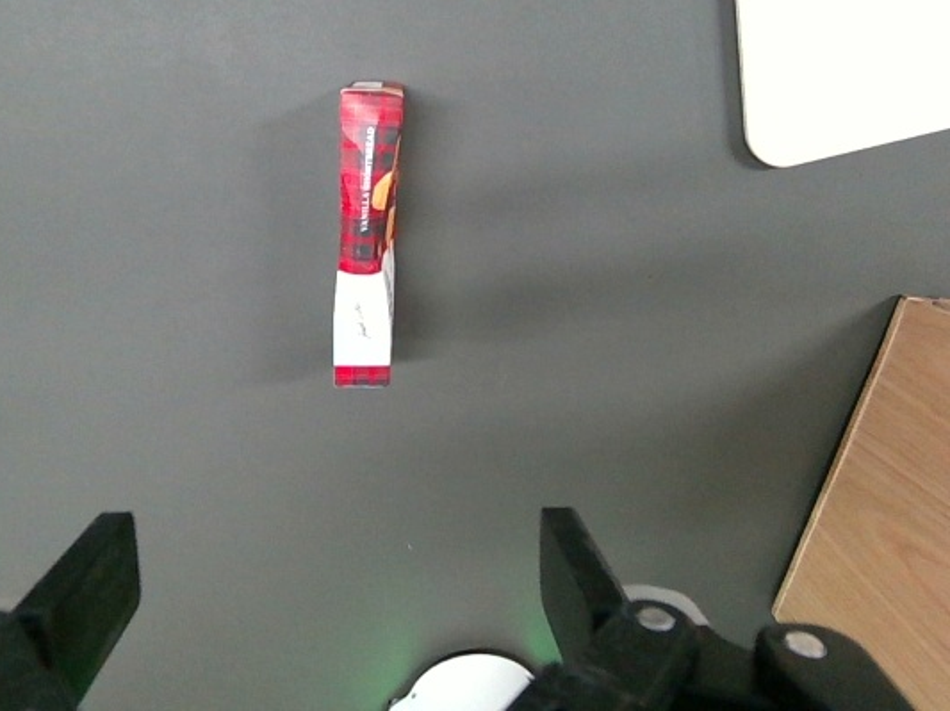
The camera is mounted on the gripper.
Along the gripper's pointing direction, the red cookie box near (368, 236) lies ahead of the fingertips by 34.0cm.
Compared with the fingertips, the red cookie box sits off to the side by 0.2cm right.
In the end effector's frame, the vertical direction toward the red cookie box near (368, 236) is up.
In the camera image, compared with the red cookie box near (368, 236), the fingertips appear lower.
